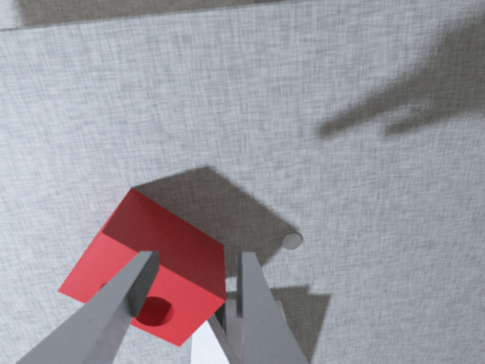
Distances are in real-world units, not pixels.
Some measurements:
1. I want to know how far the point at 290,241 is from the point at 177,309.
4.5 inches.
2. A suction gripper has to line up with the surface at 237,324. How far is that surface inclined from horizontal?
90°.
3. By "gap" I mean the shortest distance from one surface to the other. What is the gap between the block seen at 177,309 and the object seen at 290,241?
2.1 inches.
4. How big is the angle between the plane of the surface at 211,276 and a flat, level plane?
90°.
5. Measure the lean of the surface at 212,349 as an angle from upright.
25°.
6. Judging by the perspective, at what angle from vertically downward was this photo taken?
23°.
